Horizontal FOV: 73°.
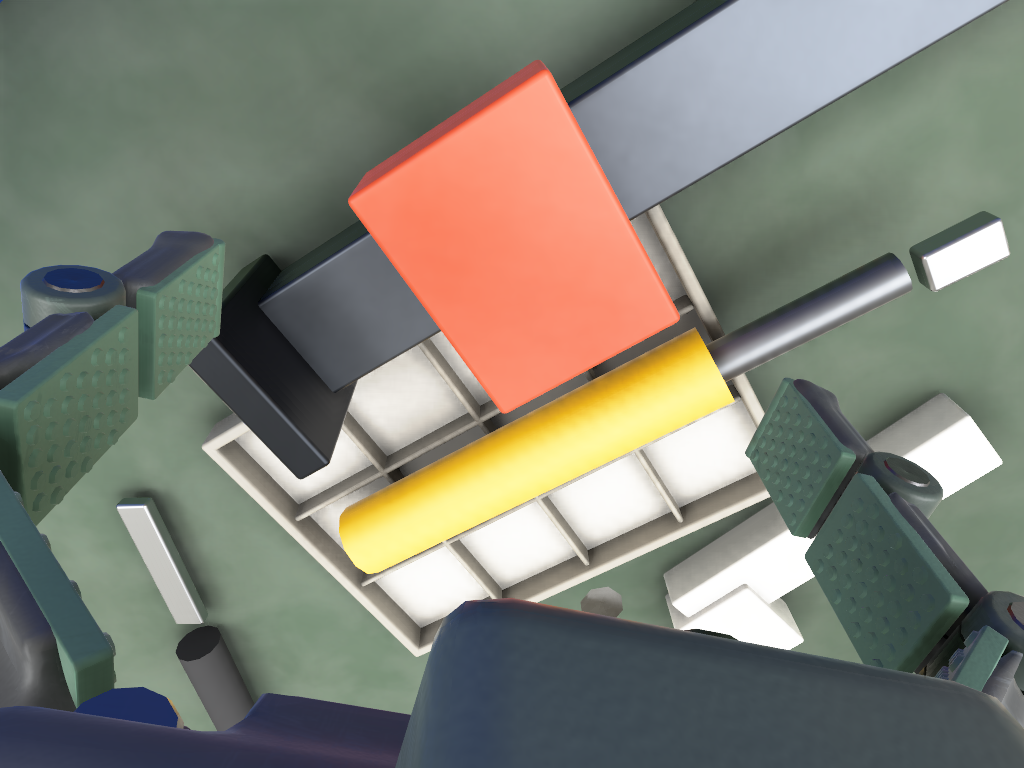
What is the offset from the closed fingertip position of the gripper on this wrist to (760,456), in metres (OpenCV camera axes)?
(0.065, 0.026, 0.005)

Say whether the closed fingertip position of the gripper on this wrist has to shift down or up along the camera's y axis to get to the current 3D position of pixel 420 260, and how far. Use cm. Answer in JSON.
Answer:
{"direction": "up", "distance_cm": 3.1}

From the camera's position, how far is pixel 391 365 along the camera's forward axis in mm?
331

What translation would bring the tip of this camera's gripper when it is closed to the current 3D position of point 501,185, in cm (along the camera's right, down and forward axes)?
(-0.2, -5.1, 3.3)

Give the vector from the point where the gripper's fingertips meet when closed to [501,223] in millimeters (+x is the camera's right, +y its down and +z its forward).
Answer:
(-2, -42, 38)

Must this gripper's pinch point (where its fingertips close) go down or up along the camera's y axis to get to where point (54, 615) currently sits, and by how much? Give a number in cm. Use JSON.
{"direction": "down", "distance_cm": 3.0}

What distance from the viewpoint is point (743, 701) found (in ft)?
0.103

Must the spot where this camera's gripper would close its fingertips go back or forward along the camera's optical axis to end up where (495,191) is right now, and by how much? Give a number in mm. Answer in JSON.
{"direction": "forward", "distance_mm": 33}

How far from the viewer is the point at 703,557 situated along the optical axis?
39.5 cm

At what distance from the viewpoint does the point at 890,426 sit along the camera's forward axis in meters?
0.362

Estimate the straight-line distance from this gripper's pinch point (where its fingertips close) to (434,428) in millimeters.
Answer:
184

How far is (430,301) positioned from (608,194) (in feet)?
0.212

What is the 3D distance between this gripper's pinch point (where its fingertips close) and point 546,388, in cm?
6.9

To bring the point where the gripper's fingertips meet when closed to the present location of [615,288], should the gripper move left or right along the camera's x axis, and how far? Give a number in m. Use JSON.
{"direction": "right", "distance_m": 0.034}

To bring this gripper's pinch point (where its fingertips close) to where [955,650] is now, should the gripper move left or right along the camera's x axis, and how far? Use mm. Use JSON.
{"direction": "right", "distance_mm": 75}

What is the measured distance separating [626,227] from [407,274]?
7.0cm

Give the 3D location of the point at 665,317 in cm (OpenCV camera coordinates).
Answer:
(5.1, -2.2, 22.7)

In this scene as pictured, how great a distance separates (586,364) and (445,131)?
87 mm

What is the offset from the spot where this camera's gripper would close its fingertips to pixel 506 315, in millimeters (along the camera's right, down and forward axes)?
(-1, -15, 53)

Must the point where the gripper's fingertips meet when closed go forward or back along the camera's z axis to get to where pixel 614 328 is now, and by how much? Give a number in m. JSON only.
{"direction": "forward", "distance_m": 0.057}
